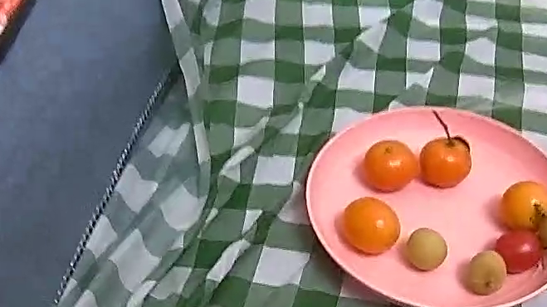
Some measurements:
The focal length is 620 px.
Which side of the image centre is crowded by the pink plate at (466, 214), left or right?
=> right
If a detector's box for the red tomato at (521, 247) landed squarely on the small orange fruit at (368, 225), is the box displaced to the left or right of where it belongs?
=> left
Which half of the photo should I crop off to remove the part of the pink plate at (466, 214), left or right?
=> right
